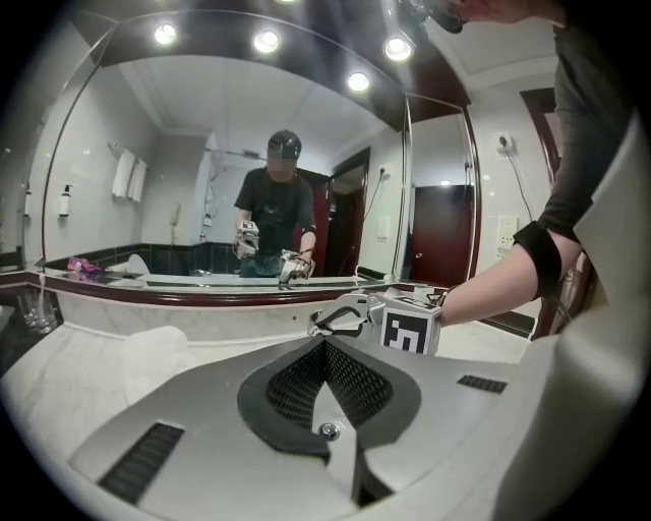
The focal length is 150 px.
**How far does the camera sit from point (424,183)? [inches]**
64.9 in

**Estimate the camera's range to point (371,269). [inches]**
44.6 in

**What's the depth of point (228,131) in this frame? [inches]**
46.5 in

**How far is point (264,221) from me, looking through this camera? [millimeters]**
922 mm

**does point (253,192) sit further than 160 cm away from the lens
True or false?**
false

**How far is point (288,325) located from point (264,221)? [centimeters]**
72.5 cm

